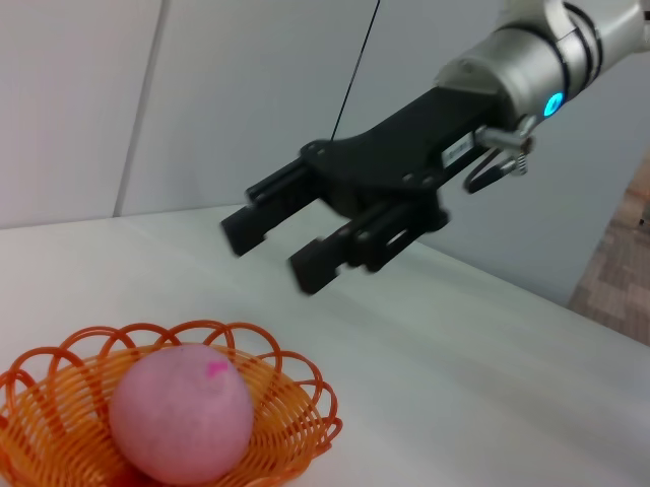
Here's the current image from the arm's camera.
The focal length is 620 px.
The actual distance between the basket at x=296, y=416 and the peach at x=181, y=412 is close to 7.9 cm.
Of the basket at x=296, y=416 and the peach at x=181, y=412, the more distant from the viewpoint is the basket.
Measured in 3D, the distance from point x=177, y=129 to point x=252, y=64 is 11.5 cm.
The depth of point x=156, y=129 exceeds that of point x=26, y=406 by 30.6 cm.
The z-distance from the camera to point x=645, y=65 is 72.4 cm.
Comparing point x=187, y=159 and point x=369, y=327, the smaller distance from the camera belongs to point x=369, y=327.
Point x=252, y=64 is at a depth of 64.3 cm.
